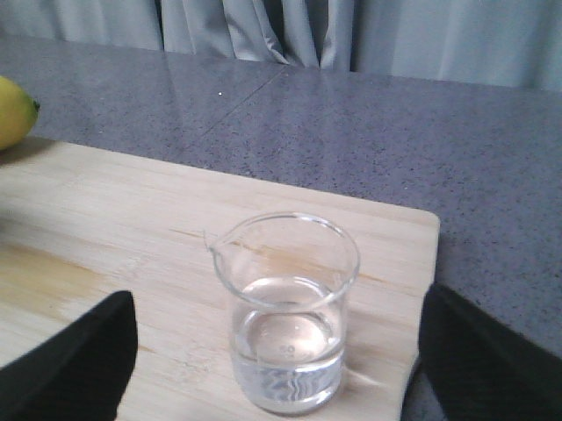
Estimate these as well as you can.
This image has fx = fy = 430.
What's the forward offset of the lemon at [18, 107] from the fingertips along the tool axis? 22.7 centimetres
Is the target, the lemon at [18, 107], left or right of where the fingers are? left
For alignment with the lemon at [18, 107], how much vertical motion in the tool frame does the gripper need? 2.3 centimetres up
